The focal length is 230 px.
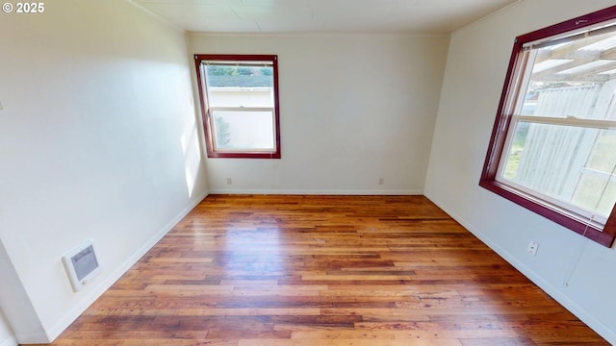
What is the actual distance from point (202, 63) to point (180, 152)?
129 cm

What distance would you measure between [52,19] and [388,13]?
8.68 ft

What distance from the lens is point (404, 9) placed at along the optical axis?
223cm

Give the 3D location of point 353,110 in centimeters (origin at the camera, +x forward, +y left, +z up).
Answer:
(339, -67, 92)

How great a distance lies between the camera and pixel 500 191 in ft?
7.47

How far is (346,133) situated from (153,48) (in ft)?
8.34

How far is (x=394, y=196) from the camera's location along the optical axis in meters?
3.74

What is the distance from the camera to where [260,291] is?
1.85 metres

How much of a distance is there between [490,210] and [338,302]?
1.91 m

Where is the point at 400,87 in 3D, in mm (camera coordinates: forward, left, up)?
(3287, -1316, 1207)

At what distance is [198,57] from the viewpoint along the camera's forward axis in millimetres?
3139

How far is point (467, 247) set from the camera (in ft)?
8.00

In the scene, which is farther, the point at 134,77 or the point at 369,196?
the point at 369,196

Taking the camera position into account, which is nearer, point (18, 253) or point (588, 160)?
point (18, 253)

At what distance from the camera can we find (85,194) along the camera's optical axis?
1678 millimetres

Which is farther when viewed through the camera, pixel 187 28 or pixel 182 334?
pixel 187 28

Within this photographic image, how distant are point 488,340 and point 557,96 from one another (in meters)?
1.93

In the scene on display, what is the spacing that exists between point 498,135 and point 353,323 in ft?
7.37

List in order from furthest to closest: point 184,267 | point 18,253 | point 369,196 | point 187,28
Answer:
point 369,196 > point 187,28 > point 184,267 > point 18,253

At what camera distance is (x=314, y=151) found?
11.8 ft

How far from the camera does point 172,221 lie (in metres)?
2.80

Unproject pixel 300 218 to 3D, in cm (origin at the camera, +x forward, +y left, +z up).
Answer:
(302, 9, -59)

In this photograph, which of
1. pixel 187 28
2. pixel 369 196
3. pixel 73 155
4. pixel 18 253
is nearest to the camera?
pixel 18 253
